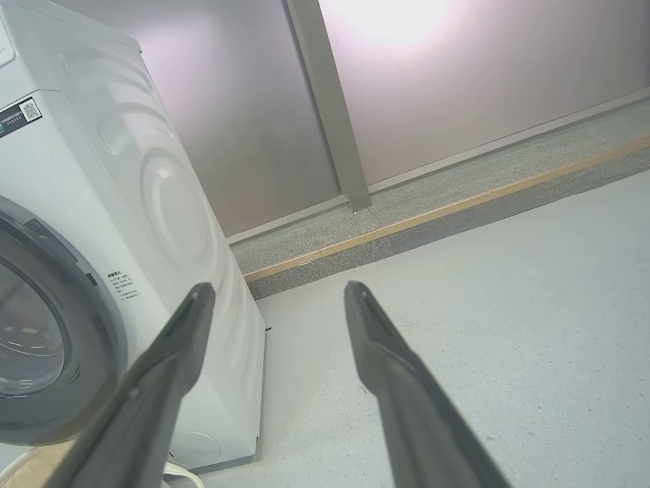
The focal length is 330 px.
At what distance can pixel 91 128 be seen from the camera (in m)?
0.43

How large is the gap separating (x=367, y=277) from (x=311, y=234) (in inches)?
10.88

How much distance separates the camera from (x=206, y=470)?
63.1 centimetres

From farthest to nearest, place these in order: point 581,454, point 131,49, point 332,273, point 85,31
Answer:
1. point 332,273
2. point 131,49
3. point 581,454
4. point 85,31

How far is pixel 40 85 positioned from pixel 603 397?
96.9cm

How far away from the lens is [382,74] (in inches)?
49.16

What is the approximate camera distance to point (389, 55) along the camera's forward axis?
48.34 inches

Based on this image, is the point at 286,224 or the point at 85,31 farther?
the point at 286,224

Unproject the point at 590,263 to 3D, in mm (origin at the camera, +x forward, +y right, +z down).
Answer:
(924, 670, 49)

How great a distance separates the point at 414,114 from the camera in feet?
4.35

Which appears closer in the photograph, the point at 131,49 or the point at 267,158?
the point at 131,49

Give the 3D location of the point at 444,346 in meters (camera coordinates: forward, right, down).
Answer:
(0.811, 0.271, 0.236)

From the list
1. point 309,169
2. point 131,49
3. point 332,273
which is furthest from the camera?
point 309,169

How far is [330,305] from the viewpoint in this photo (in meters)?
1.05

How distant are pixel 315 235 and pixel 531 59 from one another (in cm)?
105.0

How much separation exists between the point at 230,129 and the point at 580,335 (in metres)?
1.17

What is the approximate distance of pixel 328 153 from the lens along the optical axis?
4.344ft

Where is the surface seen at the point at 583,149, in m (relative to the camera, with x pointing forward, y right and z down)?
(1.281, 0.913, -0.336)

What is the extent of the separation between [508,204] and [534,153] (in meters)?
0.30

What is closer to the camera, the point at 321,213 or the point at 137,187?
the point at 137,187

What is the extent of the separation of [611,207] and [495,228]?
31.9 cm

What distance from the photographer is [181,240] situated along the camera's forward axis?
59.9 cm

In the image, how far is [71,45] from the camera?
1.436 ft
